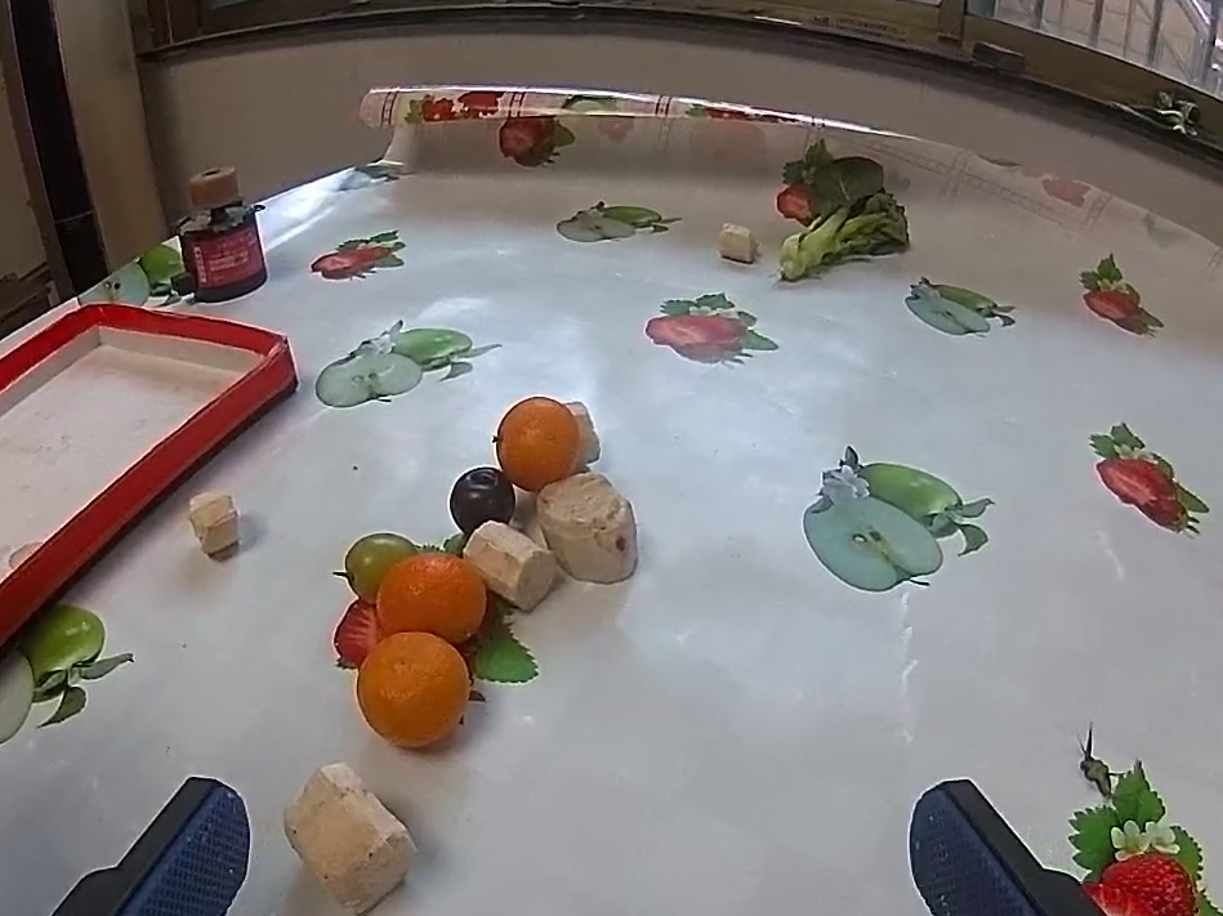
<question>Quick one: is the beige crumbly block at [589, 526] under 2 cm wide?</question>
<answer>No.</answer>
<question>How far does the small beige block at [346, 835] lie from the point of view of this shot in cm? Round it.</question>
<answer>Roughly 19 cm.</answer>
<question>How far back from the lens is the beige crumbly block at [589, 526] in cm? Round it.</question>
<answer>Roughly 28 cm.</answer>
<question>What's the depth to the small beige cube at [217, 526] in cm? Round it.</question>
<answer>Roughly 30 cm.</answer>
